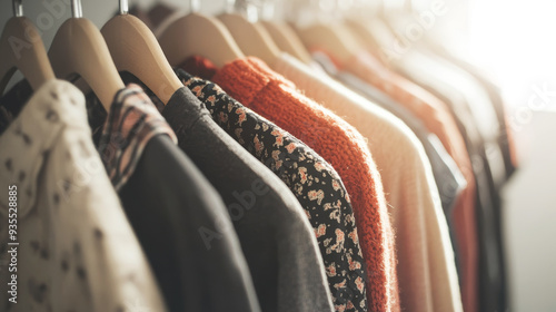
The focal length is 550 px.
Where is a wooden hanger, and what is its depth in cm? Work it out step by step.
Location: (251, 37)
Endpoints: (222, 13), (277, 58)
Apparent size = √((277 − 222)² + (58 − 13)²) = 71 px
Real size ≈ 13.0 cm
Depth = focal length × real size / apparent size = 550 × 13.0 / 71 = 100.7 cm
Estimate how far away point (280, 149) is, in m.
0.749
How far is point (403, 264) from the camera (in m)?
0.865
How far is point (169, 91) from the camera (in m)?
0.762
